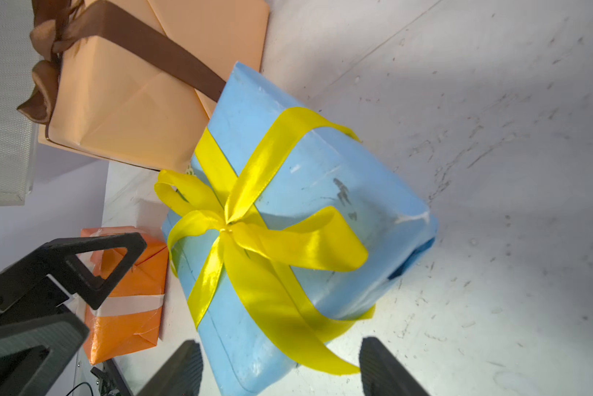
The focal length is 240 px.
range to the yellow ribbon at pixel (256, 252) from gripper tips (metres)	0.040
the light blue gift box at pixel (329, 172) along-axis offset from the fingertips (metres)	0.033
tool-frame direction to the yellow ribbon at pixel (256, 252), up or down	up
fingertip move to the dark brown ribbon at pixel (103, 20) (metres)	left: 0.111; up: 0.120; forward: 0.123
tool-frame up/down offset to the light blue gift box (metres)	up: 0.057
